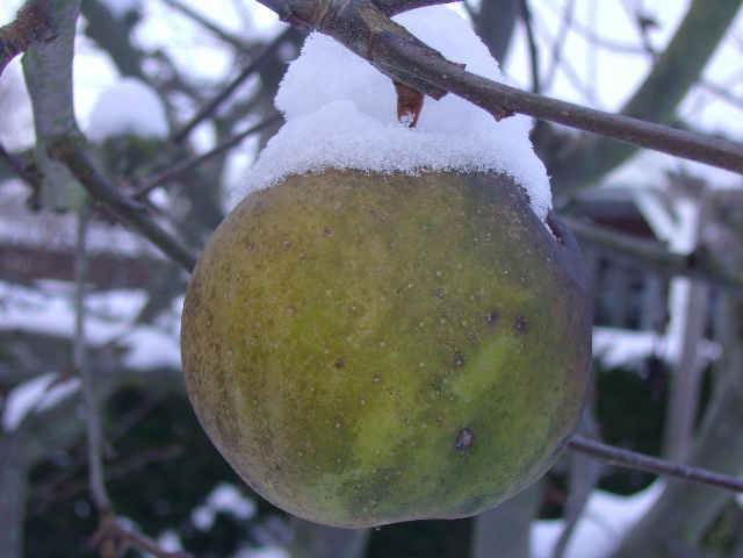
Input: Estimate the camera's range to the spot at <451, 380>. (in metres) Roughly is fine.
Output: 0.17 meters.
Input: Checking: how far is the brown stem stub from my camera right now? (in metres) Roughly is fine.
Output: 0.18 meters.
Input: Estimate the camera's range to the thin twig at <86, 372>. (in metres) Roughly is fine.
Output: 0.31 meters.
Input: How far from the green apple at <387, 344> is the brown stem stub at <408, 104>? (in metres) Roughly is fine.
Output: 0.05 meters.
Input: Calculate the distance from the spot at <451, 380> to the thin twig at <86, 372>. (in metres) Roughly is fine.
Output: 0.17 meters.
Input: Need the closer of the spot at <382, 93> and the green apple at <387, 344> to the camera.
Output: The green apple at <387, 344>.
Input: Give the 3D distance separating the spot at <375, 88> and the spot at <296, 181>. (in metres) Roughly is fine.
Output: 0.03 meters.
